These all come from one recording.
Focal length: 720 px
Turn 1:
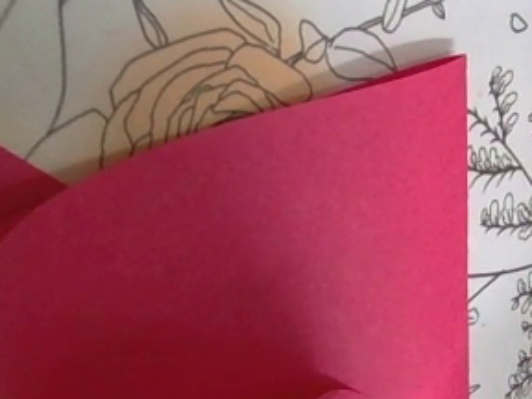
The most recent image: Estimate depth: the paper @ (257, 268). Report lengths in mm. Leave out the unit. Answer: 82
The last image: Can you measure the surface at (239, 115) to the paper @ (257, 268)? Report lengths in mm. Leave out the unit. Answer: 17
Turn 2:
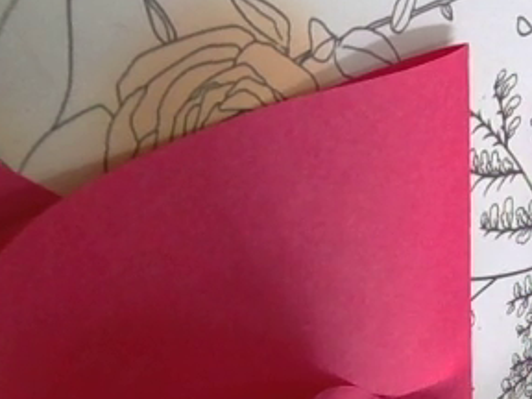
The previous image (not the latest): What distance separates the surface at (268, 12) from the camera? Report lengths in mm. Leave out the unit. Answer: 78
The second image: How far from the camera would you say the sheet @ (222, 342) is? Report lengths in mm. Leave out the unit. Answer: 81
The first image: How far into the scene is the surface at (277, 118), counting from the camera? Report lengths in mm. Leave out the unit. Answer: 80
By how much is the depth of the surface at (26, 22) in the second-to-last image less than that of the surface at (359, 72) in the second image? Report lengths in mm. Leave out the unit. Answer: 22
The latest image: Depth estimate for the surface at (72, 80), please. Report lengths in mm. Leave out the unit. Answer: 65
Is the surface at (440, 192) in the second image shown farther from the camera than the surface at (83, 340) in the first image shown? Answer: Yes.
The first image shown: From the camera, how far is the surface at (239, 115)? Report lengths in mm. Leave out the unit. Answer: 79
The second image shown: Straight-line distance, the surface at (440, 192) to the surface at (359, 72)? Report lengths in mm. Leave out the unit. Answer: 23
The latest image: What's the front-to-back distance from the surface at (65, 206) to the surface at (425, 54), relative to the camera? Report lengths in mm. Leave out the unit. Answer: 25
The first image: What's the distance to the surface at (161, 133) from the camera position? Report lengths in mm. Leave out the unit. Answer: 74
